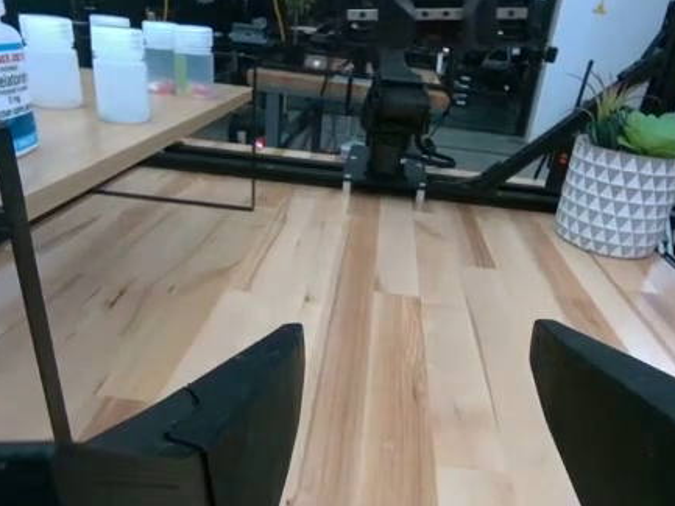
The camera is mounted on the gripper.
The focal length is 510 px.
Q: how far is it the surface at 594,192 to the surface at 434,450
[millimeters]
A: Looks like 437 millimetres.
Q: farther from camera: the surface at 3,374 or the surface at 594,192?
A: It's the surface at 594,192.
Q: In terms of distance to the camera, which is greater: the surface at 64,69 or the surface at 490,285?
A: The surface at 490,285 is the more distant one.
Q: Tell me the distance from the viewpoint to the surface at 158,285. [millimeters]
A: Approximately 456 millimetres.
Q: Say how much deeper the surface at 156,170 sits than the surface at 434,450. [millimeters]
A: by 450 millimetres
